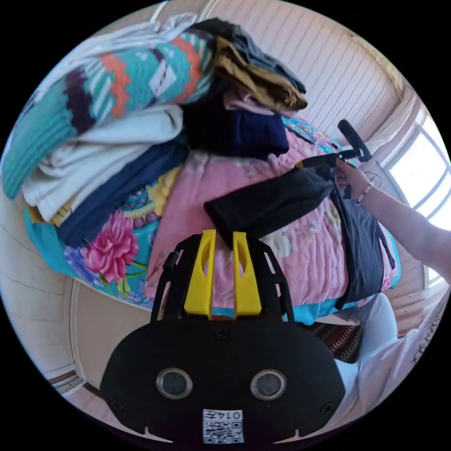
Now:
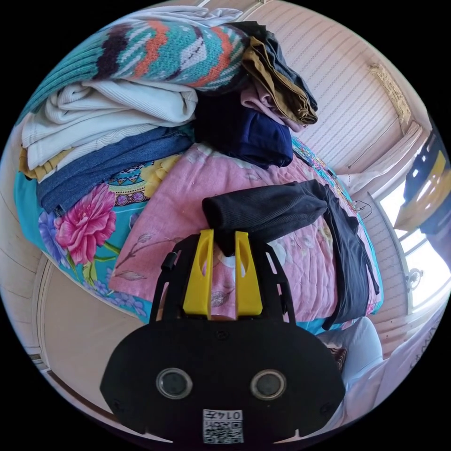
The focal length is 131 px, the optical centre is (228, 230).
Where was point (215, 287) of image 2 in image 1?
[228, 283]
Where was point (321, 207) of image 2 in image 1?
[325, 189]
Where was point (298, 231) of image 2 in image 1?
[303, 219]
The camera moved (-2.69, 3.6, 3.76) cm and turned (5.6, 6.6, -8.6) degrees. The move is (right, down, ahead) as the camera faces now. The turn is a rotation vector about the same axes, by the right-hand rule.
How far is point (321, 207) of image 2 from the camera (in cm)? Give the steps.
Match in image 1: (325, 189)
Lens distortion: too large to triangulate
Depth by eye ≈ 55.5 cm
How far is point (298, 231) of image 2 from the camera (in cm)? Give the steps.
Match in image 1: (303, 219)
Lens distortion: too large to triangulate
Depth by eye ≈ 42.0 cm
